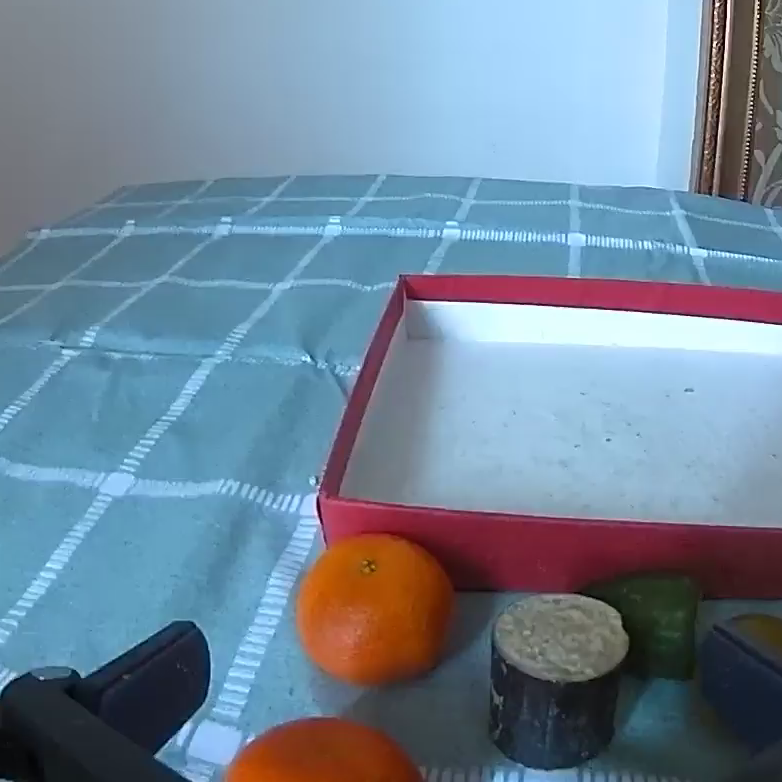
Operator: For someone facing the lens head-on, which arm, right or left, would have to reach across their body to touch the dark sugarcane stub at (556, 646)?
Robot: right
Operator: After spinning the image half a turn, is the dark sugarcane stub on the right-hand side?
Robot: no
